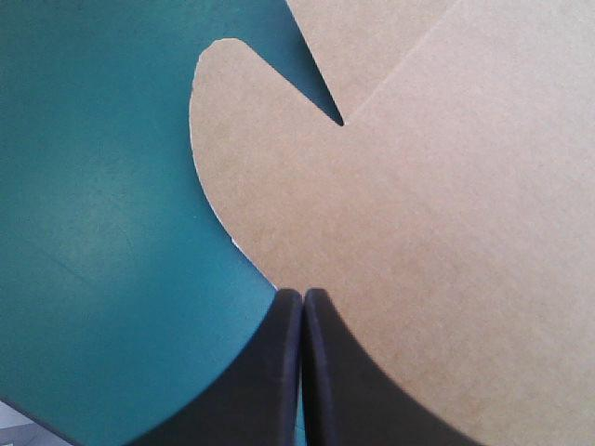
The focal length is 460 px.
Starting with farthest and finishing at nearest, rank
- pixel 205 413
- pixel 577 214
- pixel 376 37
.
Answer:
pixel 376 37, pixel 577 214, pixel 205 413

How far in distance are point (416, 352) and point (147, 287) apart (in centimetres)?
16.6

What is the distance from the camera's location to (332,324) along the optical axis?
0.322 feet

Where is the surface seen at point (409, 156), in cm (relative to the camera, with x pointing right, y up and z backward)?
(6.9, 2.8, -28.2)

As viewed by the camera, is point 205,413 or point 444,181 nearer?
point 205,413

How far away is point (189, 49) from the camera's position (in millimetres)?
314

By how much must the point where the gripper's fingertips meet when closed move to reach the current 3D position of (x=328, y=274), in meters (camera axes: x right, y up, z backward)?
(0.018, -0.012, -0.153)

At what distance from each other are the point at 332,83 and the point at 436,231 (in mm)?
115

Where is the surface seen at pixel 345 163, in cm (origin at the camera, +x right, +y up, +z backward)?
(3.1, 2.4, -28.7)

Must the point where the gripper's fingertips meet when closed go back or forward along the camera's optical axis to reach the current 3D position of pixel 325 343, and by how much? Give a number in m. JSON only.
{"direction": "back", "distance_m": 0.032}

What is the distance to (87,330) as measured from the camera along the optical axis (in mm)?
287

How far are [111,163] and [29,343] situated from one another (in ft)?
0.40

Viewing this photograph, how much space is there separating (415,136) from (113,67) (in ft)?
0.68

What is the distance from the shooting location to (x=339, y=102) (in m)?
0.29

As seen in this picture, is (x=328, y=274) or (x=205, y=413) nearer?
(x=205, y=413)

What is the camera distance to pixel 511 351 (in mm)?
255

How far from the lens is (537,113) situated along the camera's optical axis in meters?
0.28

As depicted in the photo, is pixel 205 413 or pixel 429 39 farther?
pixel 429 39

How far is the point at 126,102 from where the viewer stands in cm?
31.1

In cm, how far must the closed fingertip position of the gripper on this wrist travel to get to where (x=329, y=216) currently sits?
16.3

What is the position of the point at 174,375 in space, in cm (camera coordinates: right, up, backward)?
(-7.3, -10.4, -27.6)

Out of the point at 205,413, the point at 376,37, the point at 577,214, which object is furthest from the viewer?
the point at 376,37

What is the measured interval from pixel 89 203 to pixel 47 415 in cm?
13.1

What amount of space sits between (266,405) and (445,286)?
8.55 inches

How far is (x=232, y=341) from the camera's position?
275 millimetres

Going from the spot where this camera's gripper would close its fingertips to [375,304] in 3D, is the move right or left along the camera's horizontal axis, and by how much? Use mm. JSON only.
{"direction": "right", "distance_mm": 45}

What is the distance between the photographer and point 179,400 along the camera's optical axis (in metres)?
0.27
